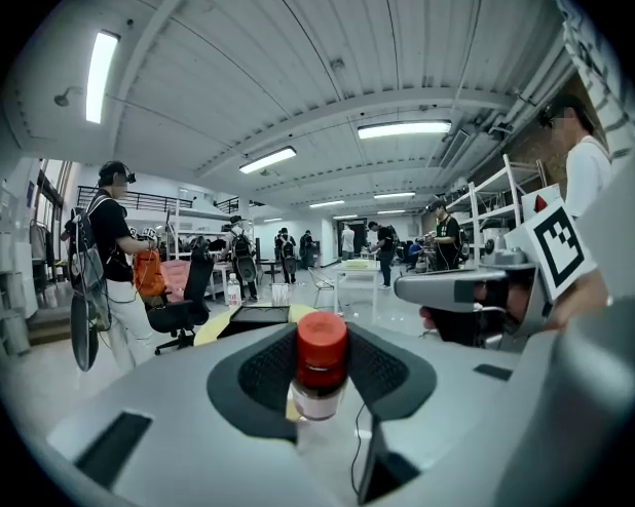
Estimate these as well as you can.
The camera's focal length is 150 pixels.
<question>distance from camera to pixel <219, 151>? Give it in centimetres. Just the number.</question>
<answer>230.9</answer>
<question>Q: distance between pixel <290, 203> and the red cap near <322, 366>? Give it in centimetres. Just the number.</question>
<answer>540.2</answer>
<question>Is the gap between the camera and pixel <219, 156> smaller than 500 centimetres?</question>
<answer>Yes.</answer>
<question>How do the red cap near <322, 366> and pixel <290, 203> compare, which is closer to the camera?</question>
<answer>red cap near <322, 366></answer>
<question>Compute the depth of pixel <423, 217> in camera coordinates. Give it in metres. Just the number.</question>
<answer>4.547</answer>
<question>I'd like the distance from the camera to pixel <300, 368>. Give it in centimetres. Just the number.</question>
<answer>9.1</answer>
